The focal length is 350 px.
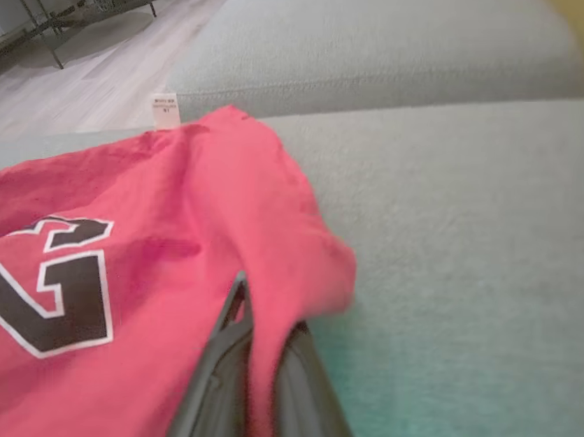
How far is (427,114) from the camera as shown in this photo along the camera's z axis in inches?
10.55

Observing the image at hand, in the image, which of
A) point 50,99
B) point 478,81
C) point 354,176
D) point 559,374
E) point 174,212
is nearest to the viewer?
point 559,374

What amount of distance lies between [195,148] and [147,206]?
2.00 inches

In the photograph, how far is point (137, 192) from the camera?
0.595 feet

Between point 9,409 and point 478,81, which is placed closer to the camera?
point 9,409

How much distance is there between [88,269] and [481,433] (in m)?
0.16

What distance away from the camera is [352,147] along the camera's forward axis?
24.6cm

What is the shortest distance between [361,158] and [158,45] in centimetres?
174.6

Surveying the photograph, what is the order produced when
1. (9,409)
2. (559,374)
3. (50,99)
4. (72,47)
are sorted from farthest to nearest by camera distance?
(72,47) → (50,99) → (559,374) → (9,409)

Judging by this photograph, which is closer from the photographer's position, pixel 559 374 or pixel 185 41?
pixel 559 374

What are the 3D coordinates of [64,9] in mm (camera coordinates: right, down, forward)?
(-1705, -1586, 2423)

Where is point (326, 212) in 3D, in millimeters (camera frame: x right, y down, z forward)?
(19, -3, 202)

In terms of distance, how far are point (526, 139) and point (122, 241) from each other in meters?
0.24

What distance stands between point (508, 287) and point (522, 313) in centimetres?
1.3

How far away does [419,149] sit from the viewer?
23.4 cm

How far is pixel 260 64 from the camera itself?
45.0 cm

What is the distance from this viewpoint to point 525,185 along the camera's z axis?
0.646 ft

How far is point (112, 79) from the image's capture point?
4.693 feet

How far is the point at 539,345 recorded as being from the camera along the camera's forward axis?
0.14 metres

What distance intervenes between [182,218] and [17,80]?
2163mm

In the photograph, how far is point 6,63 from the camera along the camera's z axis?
1.93m

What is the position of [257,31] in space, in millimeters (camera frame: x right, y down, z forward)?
(-49, -269, 496)

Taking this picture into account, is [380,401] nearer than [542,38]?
Yes
